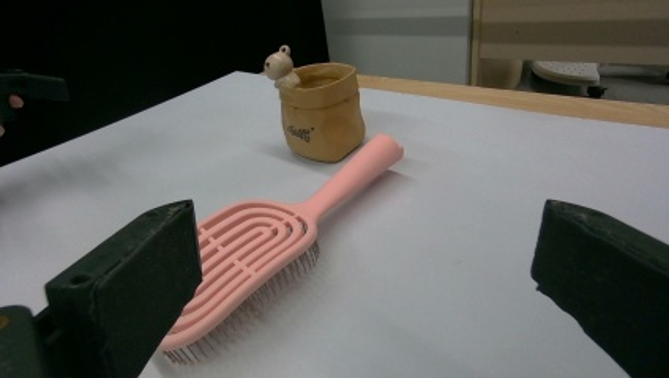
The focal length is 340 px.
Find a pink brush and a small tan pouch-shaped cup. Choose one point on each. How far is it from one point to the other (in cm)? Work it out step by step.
Pink brush: pixel (259, 233), depth ~ 21.9 cm
Small tan pouch-shaped cup: pixel (321, 115), depth ~ 30.7 cm
Offset in the image plane ~ 10.1 cm
Depth offset = 30.7 - 21.9 = 8.8 cm
Straight-line distance = sqrt(offset in the image plane**2 + depth offset**2) = sqrt(10.1**2 + 8.8**2) = 13.4 cm
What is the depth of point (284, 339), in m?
0.188
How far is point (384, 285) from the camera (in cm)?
20.5
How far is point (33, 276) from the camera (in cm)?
27.4
